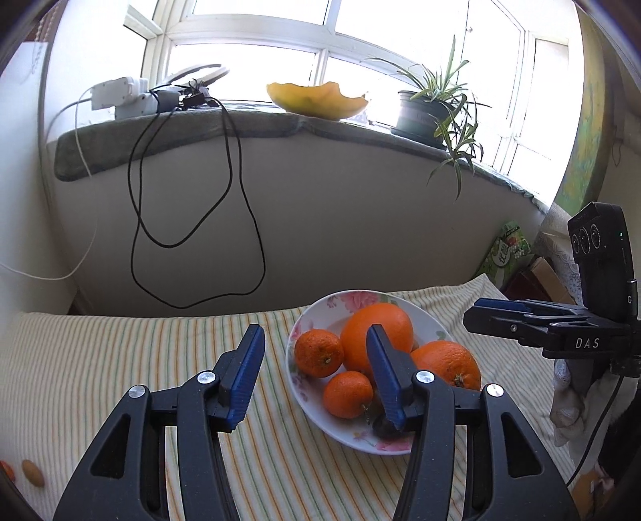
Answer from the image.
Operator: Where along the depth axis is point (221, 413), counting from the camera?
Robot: 6.4 centimetres
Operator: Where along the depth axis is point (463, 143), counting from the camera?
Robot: 31.0 centimetres
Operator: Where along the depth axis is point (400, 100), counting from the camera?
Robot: 45.9 centimetres
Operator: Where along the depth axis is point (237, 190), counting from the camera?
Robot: 35.7 centimetres
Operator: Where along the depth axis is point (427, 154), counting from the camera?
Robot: 42.1 centimetres
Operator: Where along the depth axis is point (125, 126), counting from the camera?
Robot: 23.3 centimetres
